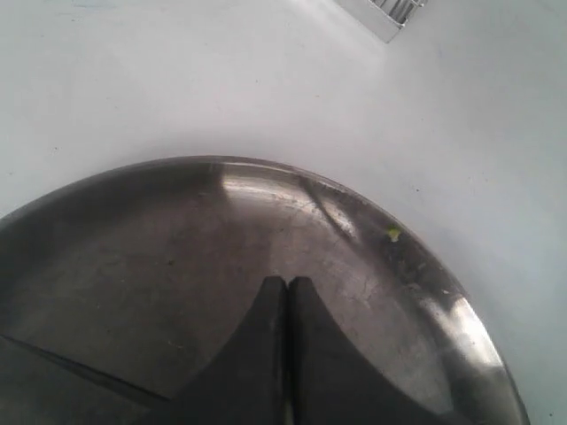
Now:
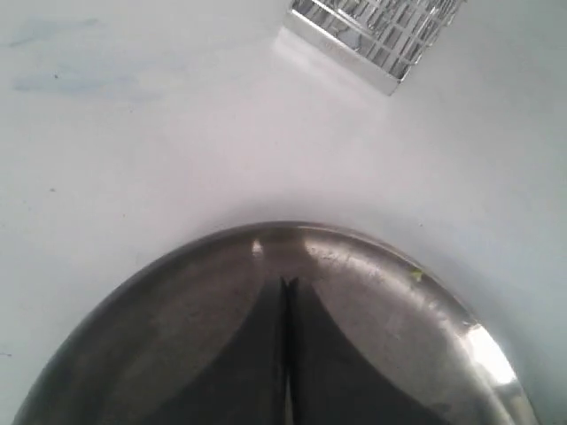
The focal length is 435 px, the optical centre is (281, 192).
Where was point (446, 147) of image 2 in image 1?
[446, 106]
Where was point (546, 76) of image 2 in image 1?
[545, 42]
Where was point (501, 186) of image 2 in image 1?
[501, 155]
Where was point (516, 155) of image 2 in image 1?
[515, 122]
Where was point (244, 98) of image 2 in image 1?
[217, 25]
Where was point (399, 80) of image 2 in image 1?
[399, 25]
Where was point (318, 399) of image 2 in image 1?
on the gripper
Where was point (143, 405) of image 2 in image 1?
[70, 402]
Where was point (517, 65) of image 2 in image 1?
[518, 27]
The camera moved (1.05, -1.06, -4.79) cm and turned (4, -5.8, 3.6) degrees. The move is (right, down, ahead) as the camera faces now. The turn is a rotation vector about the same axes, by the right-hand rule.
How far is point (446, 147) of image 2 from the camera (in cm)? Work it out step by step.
In image 1: (446, 106)
Lens distortion: small
Corrected for the turn = (446, 106) rotated by (-4, 5.8, -3.6) degrees = (491, 122)
Shift in x = 491 - 446 = 45 px
Pixels from centre = 491 - 281 = 210 px
Depth = (focal length * move right - pixels from centre * move ahead) / shift = (435 * 1.05 - 210 * (-4.79)) / 45 = (456.75 - (-1005.9)) / 45 = 1462.65 / 45 = 32.5 cm
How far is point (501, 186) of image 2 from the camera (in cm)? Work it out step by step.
In image 1: (501, 155)
Lens distortion: small
Corrected for the turn = (501, 155) rotated by (-4, 5.8, -3.6) degrees = (556, 168)
Shift in x = 556 - 501 = 55 px
Pixels from centre = 556 - 281 = 275 px
Depth = (focal length * move right - pixels from centre * move ahead) / shift = (435 * 1.05 - 275 * (-4.79)) / 55 = (456.75 - (-1317.25)) / 55 = 1774 / 55 = 32.3 cm
